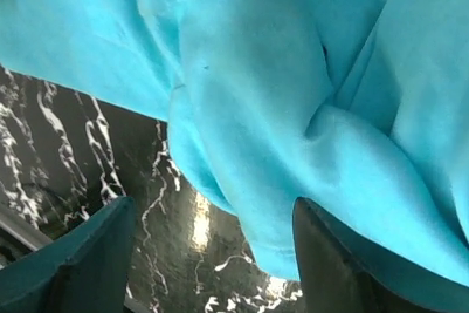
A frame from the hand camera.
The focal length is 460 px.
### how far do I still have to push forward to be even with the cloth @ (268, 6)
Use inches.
2.4 inches

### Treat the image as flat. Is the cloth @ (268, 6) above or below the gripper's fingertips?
above

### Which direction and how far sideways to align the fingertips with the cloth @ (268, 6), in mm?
20 millimetres right

